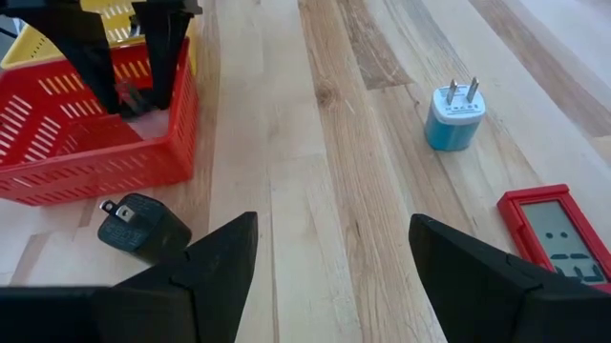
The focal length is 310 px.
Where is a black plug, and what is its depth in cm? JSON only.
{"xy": [143, 227], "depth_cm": 17.0}
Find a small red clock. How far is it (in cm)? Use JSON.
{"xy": [559, 233], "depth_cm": 16.6}
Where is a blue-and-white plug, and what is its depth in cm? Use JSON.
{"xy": [456, 116], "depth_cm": 19.3}
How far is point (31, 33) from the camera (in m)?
0.286
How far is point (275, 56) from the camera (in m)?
0.308
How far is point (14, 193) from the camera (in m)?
0.212
